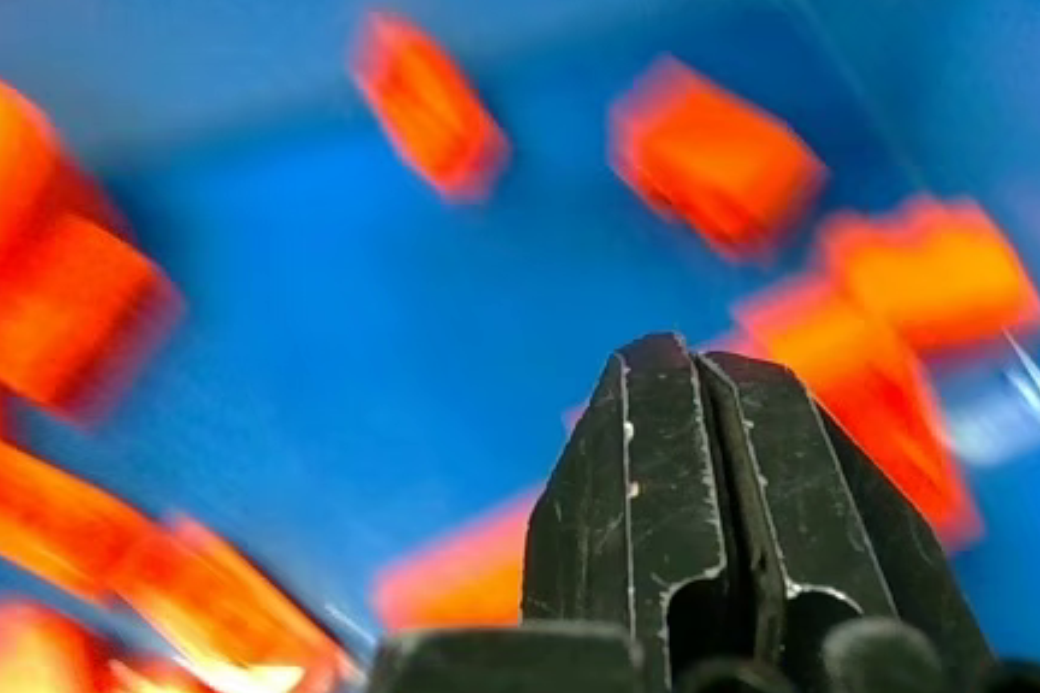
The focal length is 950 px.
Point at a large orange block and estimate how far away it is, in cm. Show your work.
Pixel: (711, 160)
Edges: (672, 218), (745, 104)
Span in the image = sqrt((745 - 672)**2 + (218 - 104)**2) = 135 px
Physical span ~ 2.5 cm
Depth = focal length * physical span / span in the image = 950 * 2.5 / 135 = 17.6 cm
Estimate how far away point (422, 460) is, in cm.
16.3
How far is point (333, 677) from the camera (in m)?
0.14
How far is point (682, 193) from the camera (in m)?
0.18
